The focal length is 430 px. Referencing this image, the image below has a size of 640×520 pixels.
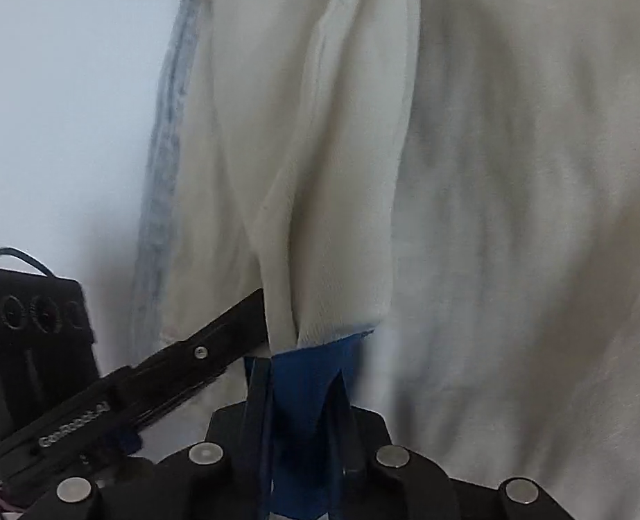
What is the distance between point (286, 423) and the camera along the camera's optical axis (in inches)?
3.82

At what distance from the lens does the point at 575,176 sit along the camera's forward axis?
0.341ft

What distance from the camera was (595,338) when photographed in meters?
0.097

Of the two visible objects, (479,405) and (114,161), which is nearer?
(479,405)

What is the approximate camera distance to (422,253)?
0.147 metres

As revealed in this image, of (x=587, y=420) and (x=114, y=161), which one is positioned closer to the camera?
(x=587, y=420)

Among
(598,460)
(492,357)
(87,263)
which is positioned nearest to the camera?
(598,460)

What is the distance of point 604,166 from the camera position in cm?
9.6

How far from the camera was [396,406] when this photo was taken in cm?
14.3

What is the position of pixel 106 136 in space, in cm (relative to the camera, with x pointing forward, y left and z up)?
(48.8, 27.3, 16.0)

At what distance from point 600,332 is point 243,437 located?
94 mm

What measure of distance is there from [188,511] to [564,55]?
0.147 m

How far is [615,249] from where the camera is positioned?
0.310 ft

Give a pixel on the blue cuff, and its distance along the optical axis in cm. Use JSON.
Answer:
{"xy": [311, 383], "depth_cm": 9.7}

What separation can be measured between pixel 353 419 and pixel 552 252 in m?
0.072

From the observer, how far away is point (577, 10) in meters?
0.098

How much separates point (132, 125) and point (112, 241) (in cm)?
15.5

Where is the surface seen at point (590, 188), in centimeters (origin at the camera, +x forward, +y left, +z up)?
(10.0, -7.5, 1.9)
